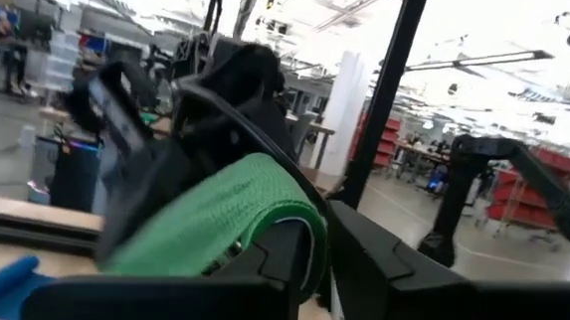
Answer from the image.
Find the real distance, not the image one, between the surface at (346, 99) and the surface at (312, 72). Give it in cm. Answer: 79.0
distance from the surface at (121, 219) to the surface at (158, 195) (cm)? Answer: 2.2
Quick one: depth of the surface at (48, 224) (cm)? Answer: 63.2
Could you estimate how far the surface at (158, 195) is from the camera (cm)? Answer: 17.7
